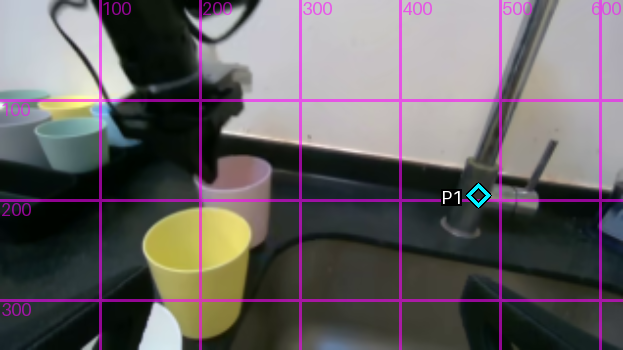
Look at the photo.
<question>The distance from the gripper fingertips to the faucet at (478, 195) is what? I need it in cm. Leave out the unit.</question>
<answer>34.1</answer>
